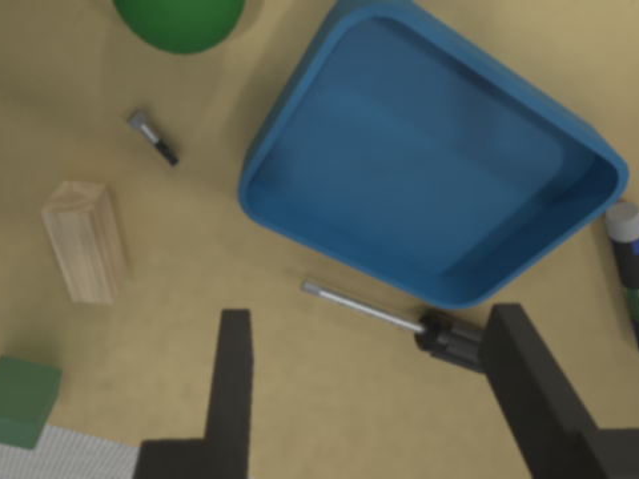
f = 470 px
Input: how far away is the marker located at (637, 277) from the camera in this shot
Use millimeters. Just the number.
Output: 242
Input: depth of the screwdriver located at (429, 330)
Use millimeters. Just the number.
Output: 266
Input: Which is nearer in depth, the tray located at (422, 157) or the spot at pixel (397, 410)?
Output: tray located at (422, 157)
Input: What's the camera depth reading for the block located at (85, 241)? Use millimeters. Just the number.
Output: 211
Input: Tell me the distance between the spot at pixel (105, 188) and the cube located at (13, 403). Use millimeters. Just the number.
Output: 183
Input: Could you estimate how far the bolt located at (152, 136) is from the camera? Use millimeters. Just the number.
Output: 195
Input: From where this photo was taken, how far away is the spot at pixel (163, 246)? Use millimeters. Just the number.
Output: 245
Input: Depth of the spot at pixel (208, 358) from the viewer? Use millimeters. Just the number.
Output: 313
